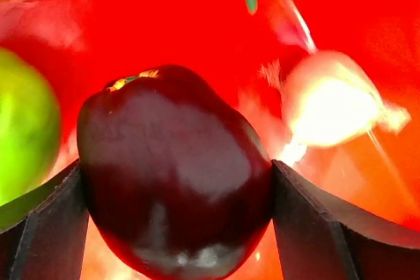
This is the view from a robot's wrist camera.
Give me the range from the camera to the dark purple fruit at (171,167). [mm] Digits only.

110

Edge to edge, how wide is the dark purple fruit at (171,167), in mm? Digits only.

67

